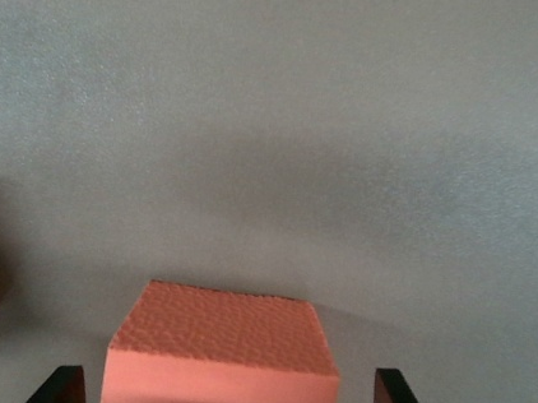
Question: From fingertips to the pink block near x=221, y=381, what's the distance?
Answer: 0.046 meters

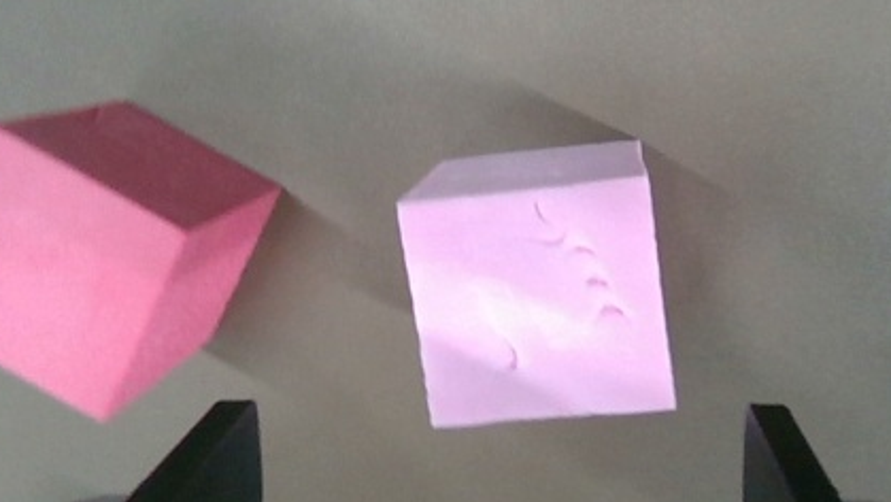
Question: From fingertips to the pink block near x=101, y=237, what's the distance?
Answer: 0.122 meters

